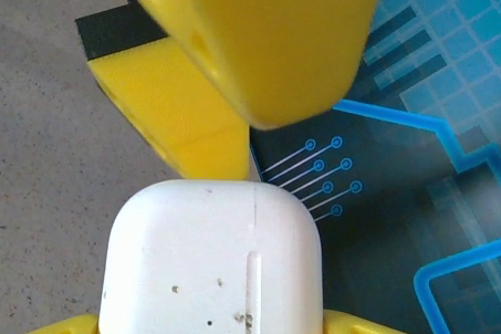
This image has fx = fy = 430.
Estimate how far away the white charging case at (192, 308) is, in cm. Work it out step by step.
Real span: about 4.2 cm
Edges: (101, 308), (322, 308)
Span in the image = 322 - 101 = 221 px
Depth = focal length * real span / span in the image = 430 * 4.2 / 221 = 8.2 cm
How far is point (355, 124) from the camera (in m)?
0.620
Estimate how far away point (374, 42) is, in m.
0.619
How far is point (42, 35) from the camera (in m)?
0.495
